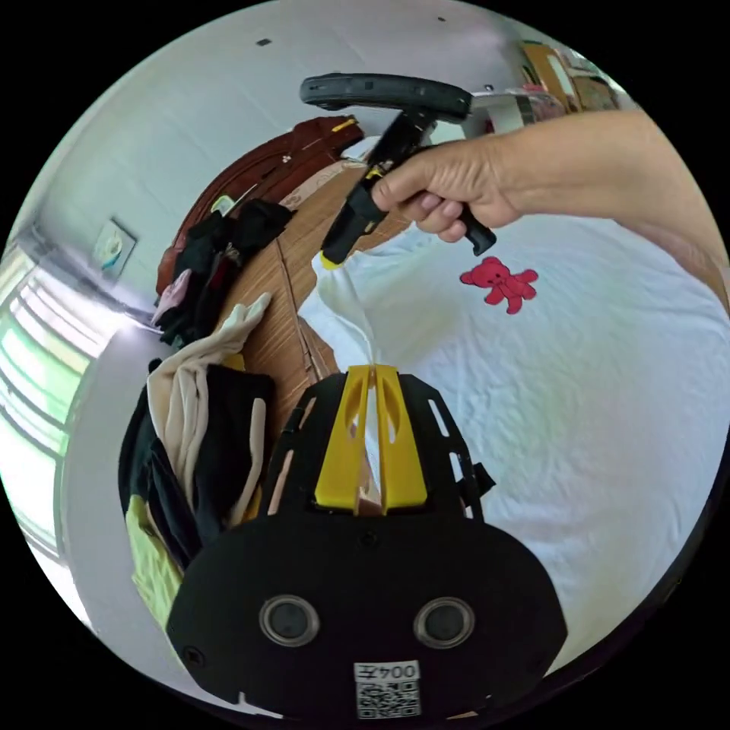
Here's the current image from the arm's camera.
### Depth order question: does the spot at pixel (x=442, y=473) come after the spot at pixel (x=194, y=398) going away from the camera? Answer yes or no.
No

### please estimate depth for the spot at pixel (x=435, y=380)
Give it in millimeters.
Approx. 269 mm

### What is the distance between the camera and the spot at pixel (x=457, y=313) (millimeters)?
Approx. 296 mm

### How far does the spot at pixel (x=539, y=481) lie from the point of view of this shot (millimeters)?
Approx. 155 mm

